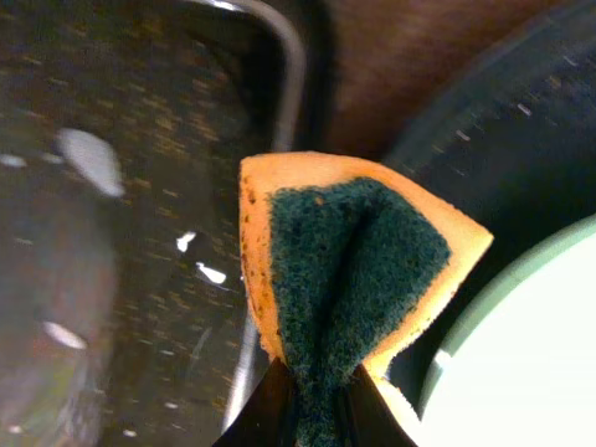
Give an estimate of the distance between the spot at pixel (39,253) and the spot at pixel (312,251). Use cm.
Around 11.9 cm
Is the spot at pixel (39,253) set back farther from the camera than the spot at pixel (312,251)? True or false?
True
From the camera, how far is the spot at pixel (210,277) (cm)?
Around 15.5 cm
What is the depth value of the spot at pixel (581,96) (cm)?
Around 13.8 cm
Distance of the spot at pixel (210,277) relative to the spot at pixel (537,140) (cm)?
Around 13.1 cm
